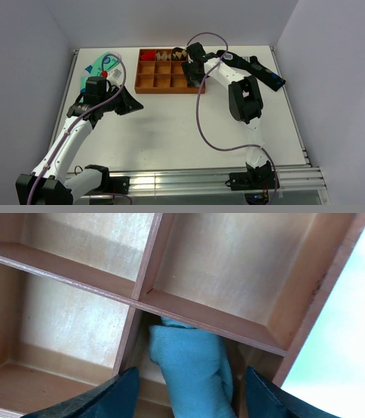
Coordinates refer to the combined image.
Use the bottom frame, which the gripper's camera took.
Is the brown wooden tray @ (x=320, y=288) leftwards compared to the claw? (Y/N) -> N
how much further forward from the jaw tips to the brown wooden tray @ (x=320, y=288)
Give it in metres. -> 0.012
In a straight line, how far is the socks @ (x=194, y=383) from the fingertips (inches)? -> 0.3
